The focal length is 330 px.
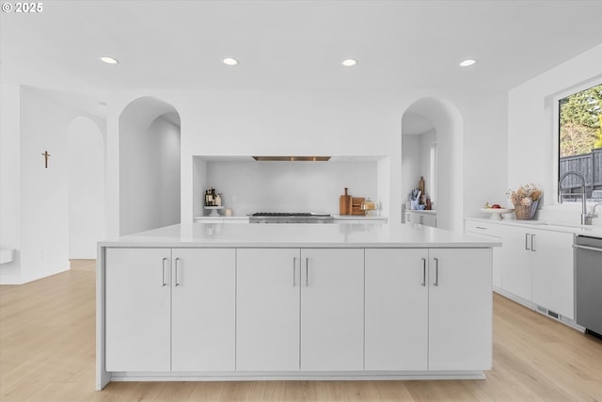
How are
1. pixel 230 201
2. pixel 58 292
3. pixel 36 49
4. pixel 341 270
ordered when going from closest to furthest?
1. pixel 341 270
2. pixel 36 49
3. pixel 58 292
4. pixel 230 201

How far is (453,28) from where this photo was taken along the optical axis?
2.81m

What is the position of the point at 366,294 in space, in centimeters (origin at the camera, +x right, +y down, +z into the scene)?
(38, 55, 193)

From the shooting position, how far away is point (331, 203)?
515cm

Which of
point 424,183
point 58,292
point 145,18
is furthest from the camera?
point 424,183

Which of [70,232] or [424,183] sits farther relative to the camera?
[424,183]

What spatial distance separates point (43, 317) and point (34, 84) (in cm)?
303

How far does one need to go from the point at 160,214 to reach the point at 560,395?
5.36m

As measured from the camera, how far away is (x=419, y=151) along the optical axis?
7410 millimetres

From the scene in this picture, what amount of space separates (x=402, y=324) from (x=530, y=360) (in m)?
1.13

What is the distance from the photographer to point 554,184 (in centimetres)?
382

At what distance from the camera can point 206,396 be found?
6.10 feet

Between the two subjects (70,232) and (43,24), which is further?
(70,232)

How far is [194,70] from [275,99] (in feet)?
3.68

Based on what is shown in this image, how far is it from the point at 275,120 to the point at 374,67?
1.47 meters

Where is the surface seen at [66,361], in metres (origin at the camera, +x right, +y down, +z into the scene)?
(-1.61, 1.10, 2.27)

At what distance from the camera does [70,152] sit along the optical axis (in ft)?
19.1

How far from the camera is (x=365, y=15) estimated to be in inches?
103

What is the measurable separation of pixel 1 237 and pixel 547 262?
6357mm

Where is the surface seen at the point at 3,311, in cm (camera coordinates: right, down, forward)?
(-297, 110, 329)

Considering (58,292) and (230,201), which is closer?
(58,292)

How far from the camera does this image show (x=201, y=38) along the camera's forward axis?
3010 mm

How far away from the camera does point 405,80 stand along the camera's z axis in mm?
4070
